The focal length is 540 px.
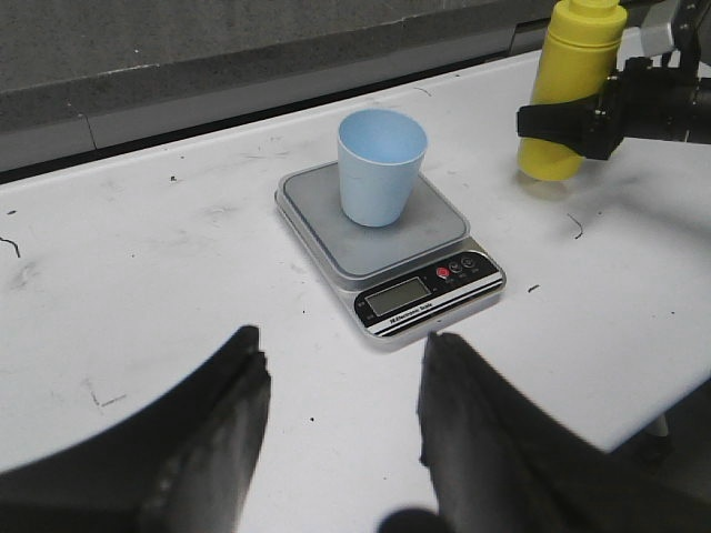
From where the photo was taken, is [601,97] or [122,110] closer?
[601,97]

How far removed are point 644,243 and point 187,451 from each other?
0.585 meters

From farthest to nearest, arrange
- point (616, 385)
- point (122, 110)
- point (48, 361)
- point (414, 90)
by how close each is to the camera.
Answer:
point (414, 90), point (122, 110), point (616, 385), point (48, 361)

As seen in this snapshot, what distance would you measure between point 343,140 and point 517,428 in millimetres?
389

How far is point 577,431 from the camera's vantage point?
40.7 centimetres

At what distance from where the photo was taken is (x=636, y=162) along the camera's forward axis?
661 millimetres

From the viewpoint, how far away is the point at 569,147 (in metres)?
0.515

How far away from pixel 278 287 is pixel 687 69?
15.36 inches

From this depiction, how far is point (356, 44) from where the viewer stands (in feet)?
2.123

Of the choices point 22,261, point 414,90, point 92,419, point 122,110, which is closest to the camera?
point 92,419

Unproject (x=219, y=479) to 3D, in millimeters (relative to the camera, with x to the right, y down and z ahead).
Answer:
(-21, 36, 83)

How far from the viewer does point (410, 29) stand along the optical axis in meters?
0.677

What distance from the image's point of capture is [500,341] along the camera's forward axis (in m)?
0.460

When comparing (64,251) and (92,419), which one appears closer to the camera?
(92,419)

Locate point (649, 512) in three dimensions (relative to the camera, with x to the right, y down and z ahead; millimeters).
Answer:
(33, 31, 62)

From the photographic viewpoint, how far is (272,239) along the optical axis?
0.519 m

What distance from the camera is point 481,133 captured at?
67.6 cm

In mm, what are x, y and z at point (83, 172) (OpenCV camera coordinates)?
(-278, -71, 559)

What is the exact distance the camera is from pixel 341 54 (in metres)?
0.647

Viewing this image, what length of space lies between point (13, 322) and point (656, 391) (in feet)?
1.681

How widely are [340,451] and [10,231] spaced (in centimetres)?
35.8

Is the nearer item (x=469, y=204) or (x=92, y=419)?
(x=92, y=419)

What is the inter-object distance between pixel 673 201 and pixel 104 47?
628 millimetres
